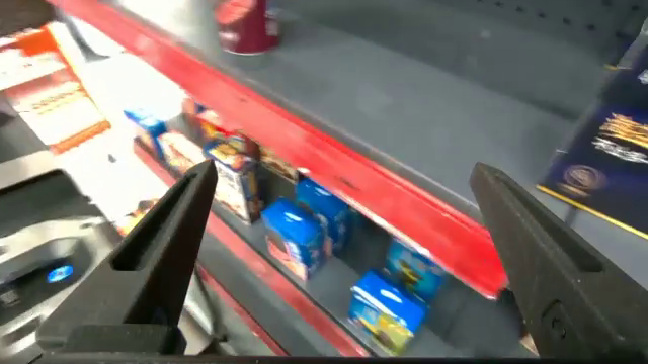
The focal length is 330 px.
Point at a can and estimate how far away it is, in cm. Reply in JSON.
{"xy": [246, 16], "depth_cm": 32.2}
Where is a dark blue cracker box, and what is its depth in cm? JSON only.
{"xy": [388, 311], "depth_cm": 44.3}
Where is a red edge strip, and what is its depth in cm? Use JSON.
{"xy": [273, 278], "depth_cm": 63.6}
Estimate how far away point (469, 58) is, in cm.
34.4
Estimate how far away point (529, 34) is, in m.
0.38
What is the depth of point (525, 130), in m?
0.26
